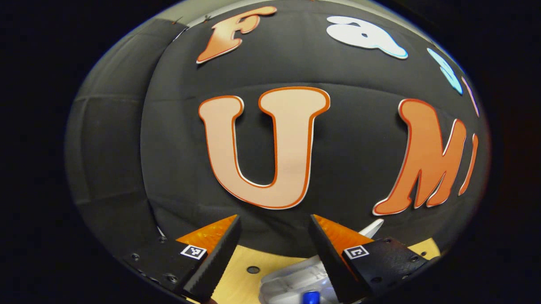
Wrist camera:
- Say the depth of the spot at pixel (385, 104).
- 20.8 cm, roughly.
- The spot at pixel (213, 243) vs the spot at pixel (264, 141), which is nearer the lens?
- That's the spot at pixel (213, 243).
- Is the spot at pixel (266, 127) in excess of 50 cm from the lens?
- No
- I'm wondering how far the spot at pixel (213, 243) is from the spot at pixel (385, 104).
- My estimate is 36.5 cm.
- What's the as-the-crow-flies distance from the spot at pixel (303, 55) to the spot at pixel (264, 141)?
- About 25.3 cm.
